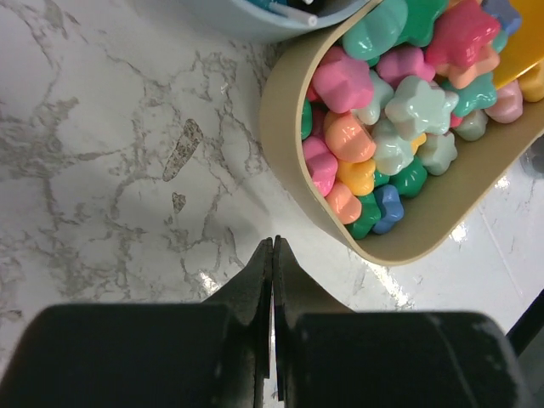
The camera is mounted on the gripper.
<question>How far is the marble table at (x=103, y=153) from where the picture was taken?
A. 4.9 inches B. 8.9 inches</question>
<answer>A. 4.9 inches</answer>
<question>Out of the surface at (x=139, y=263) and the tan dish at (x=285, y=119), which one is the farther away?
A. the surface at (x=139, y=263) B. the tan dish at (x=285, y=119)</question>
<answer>A. the surface at (x=139, y=263)</answer>
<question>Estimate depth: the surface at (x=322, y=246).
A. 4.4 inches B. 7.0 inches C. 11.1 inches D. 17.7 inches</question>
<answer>B. 7.0 inches</answer>
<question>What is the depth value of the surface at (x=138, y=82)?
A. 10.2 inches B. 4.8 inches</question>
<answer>B. 4.8 inches</answer>
